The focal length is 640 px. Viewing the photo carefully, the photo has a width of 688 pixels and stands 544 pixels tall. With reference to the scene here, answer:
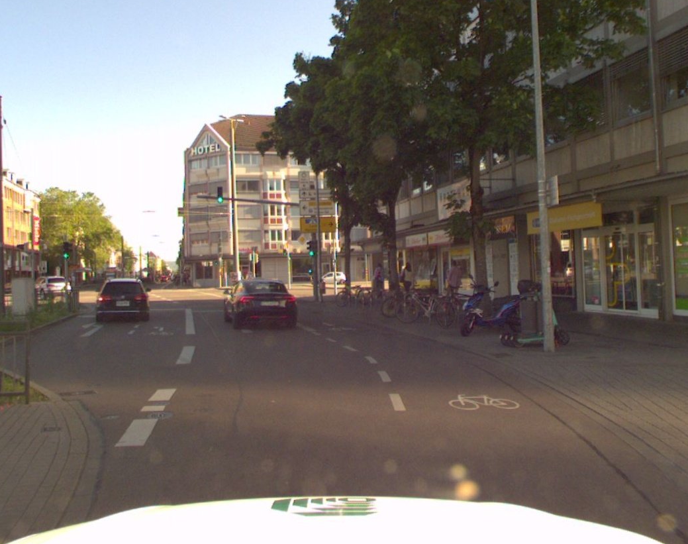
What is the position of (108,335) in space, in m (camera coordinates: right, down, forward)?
(-6.21, 1.65, 16.65)

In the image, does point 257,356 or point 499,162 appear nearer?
point 257,356

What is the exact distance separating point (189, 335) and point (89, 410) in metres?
9.35

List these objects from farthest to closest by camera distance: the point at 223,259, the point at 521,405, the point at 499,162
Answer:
the point at 223,259 → the point at 499,162 → the point at 521,405

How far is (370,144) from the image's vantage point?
14.9 meters

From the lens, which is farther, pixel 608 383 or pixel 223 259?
pixel 223 259

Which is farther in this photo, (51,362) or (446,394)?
(51,362)

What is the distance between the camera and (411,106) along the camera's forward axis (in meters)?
13.3

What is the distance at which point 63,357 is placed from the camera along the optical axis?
12245 mm

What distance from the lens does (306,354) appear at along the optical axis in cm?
1237

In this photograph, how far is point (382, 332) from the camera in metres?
16.8

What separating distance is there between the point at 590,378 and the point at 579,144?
1223 centimetres

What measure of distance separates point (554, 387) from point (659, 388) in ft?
3.89

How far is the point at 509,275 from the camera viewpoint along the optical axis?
25.3 meters

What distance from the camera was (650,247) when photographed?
1717 centimetres

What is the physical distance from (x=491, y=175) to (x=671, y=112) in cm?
922

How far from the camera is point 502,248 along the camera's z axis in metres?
24.9

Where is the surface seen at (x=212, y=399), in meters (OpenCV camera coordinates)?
(-1.59, 1.50, 7.71)

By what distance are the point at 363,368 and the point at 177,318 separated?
14015 mm

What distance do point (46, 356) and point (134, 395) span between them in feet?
18.3

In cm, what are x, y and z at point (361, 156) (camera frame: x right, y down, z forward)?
(39, -273, 1535)

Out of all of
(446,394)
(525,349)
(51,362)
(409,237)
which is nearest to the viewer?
(446,394)

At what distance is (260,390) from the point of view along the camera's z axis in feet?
27.1
